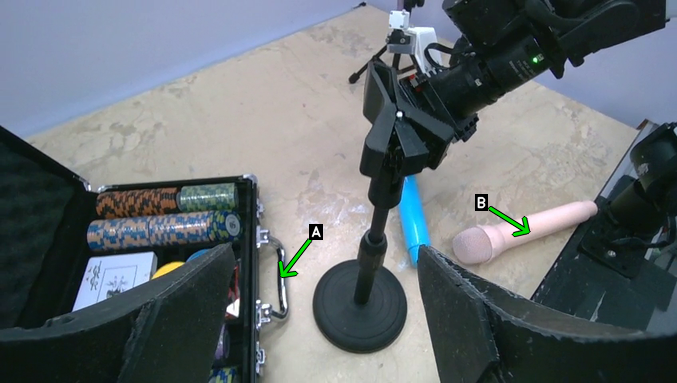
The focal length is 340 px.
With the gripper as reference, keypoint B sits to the right.
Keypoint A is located 28.2 cm from the end effector's fingertips.
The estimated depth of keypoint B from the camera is 44.7 cm.
